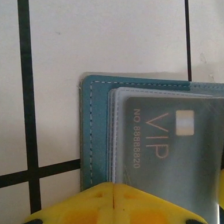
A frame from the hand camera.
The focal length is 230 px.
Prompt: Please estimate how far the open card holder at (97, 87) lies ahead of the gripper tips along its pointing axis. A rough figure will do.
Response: 0.02 metres

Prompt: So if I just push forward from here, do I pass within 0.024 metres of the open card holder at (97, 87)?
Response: nope

